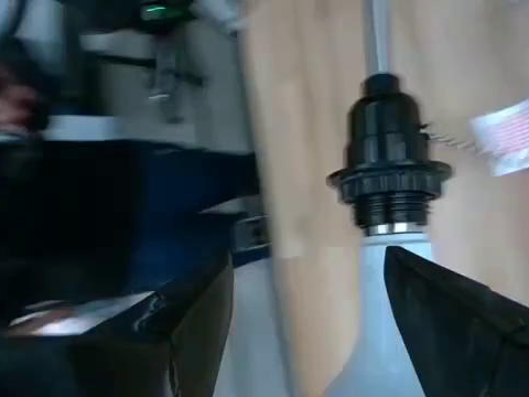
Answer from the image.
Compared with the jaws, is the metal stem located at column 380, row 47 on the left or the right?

right

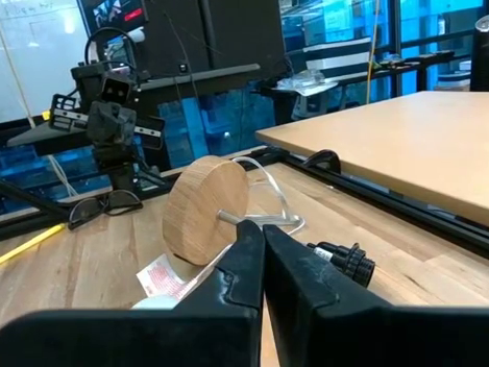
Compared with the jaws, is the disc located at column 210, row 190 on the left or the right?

left

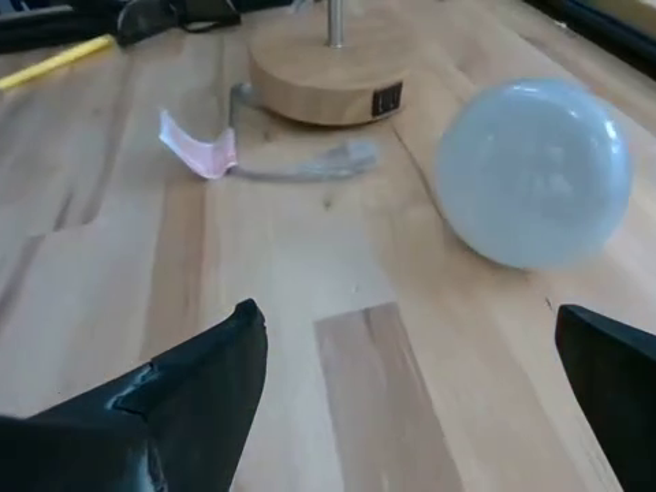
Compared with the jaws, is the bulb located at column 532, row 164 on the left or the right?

right

